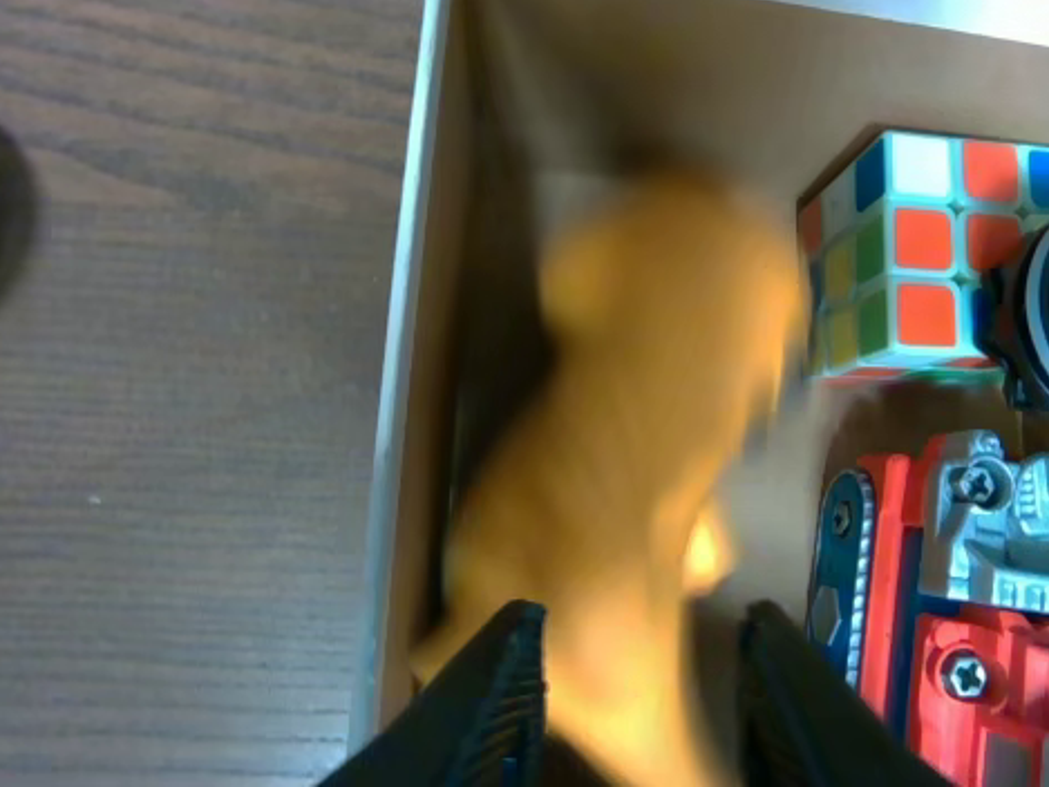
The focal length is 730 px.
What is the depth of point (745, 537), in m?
0.212
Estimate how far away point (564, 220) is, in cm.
21.8
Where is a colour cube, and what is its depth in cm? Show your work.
Location: (924, 215)
Edges: (941, 137), (941, 370)
Apparent size = 370 - 137 = 233 px
True size ≈ 5.8 cm
Distance = focal length × true size / apparent size = 730 × 5.8 / 233 = 18.2 cm
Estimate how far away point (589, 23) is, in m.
0.160
